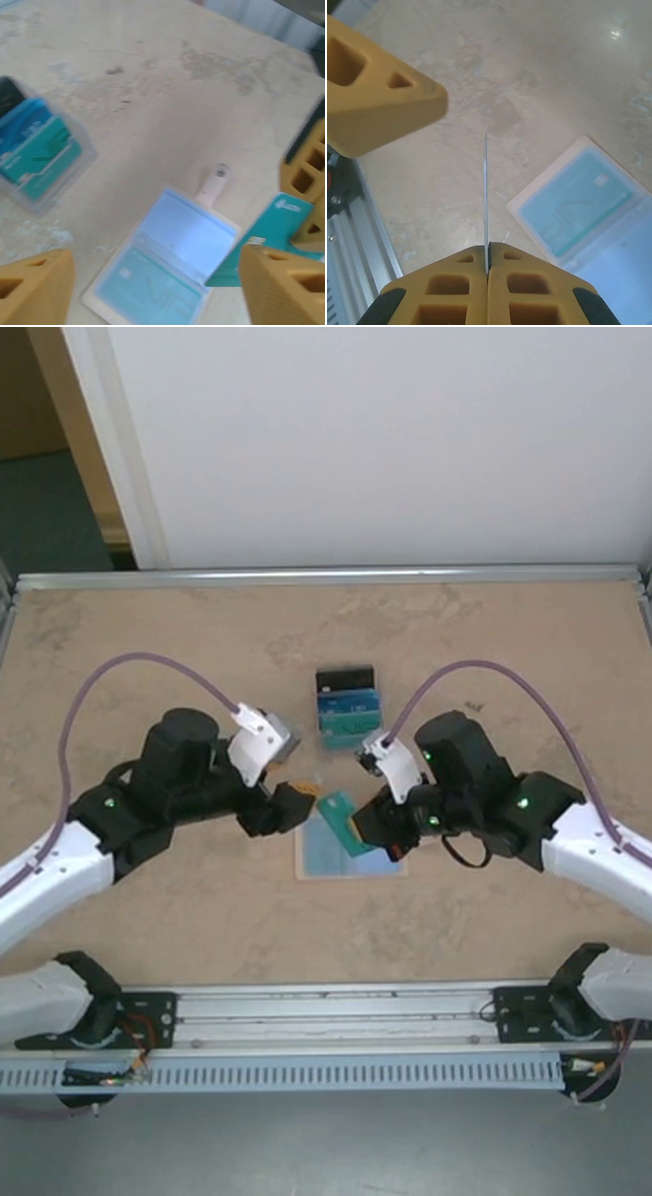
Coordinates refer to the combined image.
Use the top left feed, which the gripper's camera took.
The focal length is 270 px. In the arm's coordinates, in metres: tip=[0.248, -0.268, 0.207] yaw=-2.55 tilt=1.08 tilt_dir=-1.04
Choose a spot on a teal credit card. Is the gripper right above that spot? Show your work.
Teal credit card: pixel (143, 284)
Going straight down, the gripper lands at: (130, 313)
Error right in the picture ≈ 0.011 m
Error up in the picture ≈ 0.026 m
Picture right, in the arm's axes = (cos(yaw), sin(yaw)) = (cos(-2.55), sin(-2.55)) = (-0.830, -0.558)
Picture up, in the arm's axes = (-sin(yaw), cos(yaw)) = (0.558, -0.830)
Move = error right × picture right + error up × picture up = 0.011 × (-0.830, -0.558) + 0.026 × (0.558, -0.830) = (0.005, -0.028) m
Goal = tip + move = (0.248, -0.268) + (0.005, -0.028) = (0.253, -0.296) m
Length of the move = √(0.005² + (-0.028)²) = 0.028 m
Lined up (within 0.02 m)? 0.028 ≥ 0.02, so no
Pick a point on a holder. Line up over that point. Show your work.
Holder: pixel (171, 254)
Going straight down, the gripper lands at: (130, 313)
Error right in the picture ≈ 0.040 m
Error up in the picture ≈ 0.056 m
Picture right, in the arm's axes = (cos(yaw), sin(yaw)) = (cos(-2.55), sin(-2.55)) = (-0.830, -0.558)
Picture up, in the arm's axes = (-sin(yaw), cos(yaw)) = (0.558, -0.830)
Move = error right × picture right + error up × picture up = 0.040 × (-0.830, -0.558) + 0.056 × (0.558, -0.830) = (-0.002, -0.069) m
Goal = tip + move = (0.248, -0.268) + (-0.002, -0.069) = (0.246, -0.337) m
Length of the move = √((-0.002)² + (-0.069)²) = 0.069 m
Lined up before moving (within 0.02 m)? 0.069 ≥ 0.02, so no
